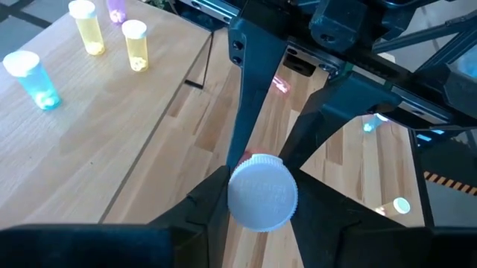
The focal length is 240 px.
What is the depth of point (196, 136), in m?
0.458
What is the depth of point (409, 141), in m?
0.593
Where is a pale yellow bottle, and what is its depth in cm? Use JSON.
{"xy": [135, 28], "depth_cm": 27.6}
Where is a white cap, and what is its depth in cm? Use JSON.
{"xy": [262, 201], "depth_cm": 8.6}
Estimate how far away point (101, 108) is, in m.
0.280
